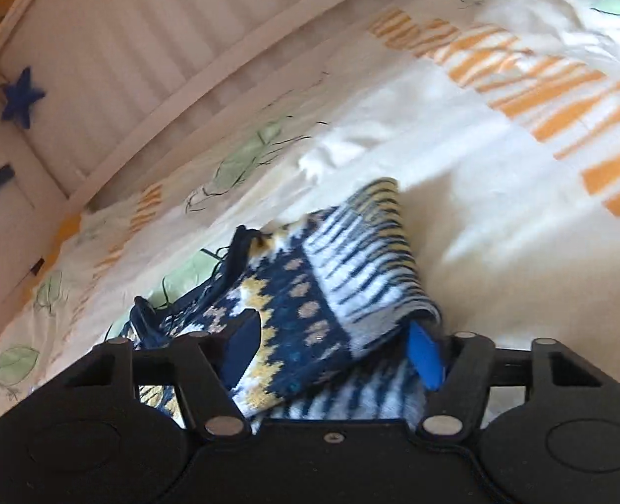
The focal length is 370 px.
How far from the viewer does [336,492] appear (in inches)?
1.76

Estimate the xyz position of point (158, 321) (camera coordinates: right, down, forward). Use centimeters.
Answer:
(-15.6, 7.2, 35.5)

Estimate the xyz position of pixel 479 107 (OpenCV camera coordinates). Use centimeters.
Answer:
(13.5, -11.5, 25.8)

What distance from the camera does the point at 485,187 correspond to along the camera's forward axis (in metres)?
0.19

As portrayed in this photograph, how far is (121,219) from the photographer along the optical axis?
38.51 inches

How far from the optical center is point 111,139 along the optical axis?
1.12 m

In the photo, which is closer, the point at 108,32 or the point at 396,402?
the point at 396,402

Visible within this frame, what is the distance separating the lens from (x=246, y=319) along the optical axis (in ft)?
0.40

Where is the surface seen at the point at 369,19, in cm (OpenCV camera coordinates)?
(15.2, -61.9, 84.0)

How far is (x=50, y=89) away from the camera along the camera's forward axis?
40.04 inches

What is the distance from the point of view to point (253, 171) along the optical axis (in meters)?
0.57

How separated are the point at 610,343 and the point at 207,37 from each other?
3.749 ft

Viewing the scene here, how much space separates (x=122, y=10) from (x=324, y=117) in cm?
90.1

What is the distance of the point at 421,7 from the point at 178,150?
84.0 centimetres

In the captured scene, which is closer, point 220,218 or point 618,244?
point 618,244

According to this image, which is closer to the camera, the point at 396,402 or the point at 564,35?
the point at 396,402

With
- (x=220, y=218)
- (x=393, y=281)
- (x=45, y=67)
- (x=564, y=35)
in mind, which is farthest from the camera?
(x=45, y=67)

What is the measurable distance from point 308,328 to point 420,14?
79.0 cm

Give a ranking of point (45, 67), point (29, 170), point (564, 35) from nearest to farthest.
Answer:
point (564, 35)
point (45, 67)
point (29, 170)

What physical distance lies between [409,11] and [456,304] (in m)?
0.81

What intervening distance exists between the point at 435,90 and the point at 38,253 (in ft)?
4.33

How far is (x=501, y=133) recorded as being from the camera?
8.43 inches

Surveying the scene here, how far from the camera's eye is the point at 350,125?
0.38 meters
